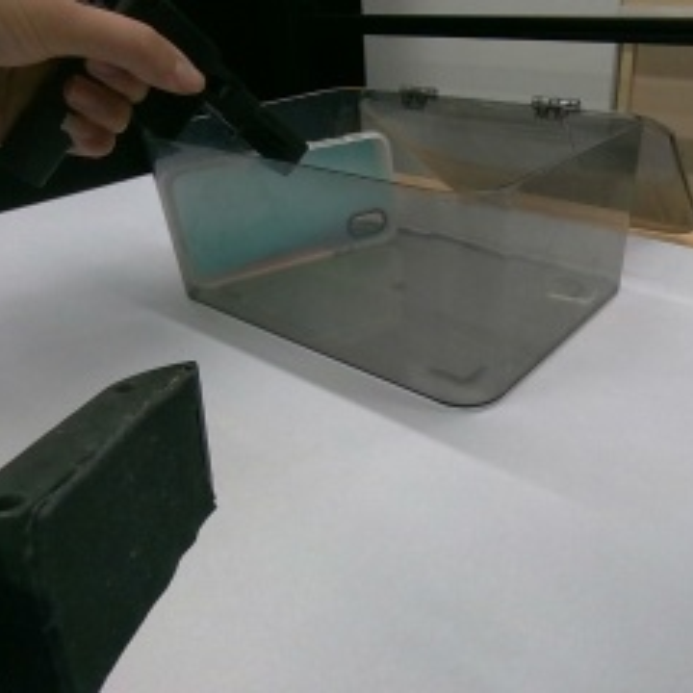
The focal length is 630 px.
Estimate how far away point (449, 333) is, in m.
0.259
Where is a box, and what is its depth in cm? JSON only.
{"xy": [417, 252], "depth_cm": 24.7}
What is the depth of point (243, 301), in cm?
34.3
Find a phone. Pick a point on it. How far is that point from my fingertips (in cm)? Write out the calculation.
Where the fingertips would meet: at (490, 382), depth: about 11.2 cm
Phone: at (264, 218), depth: about 29.7 cm
Forward = object depth - fingertip depth = 29.7 - 11.2 = 18.5 cm
Right of the fingertips: about -9.2 cm
Down from the fingertips: about -6.7 cm
Straight-line distance = sqrt(forward^2 + right^2 + down^2) = sqrt(18.5^2 + (-9.2)^2 + (-6.7)^2) = 21.7 cm
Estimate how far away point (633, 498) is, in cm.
22.9
